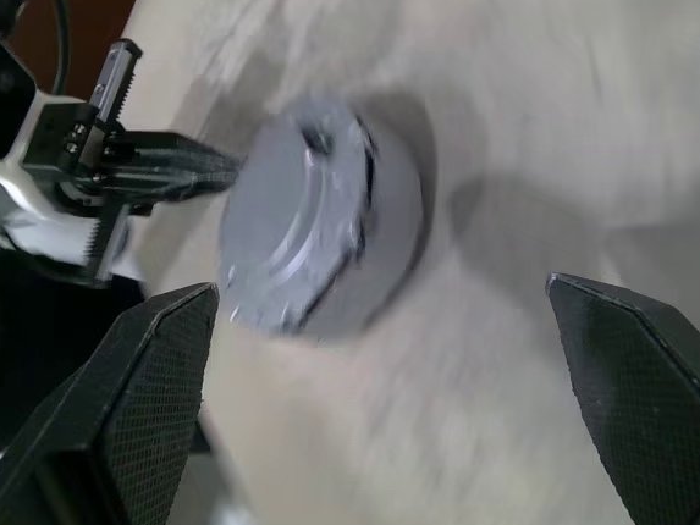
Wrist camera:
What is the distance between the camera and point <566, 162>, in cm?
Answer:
That's 13.7 centimetres.
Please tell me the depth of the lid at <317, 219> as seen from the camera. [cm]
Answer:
Somewhere near 15.3 centimetres.
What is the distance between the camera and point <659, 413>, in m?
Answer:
Point <659, 413> sits about 0.068 metres away.
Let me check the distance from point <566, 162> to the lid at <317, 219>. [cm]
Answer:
Close to 7.5 centimetres.
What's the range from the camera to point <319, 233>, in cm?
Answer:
The camera is 15.2 centimetres from point <319, 233>.
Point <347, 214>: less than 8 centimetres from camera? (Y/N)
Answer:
N.
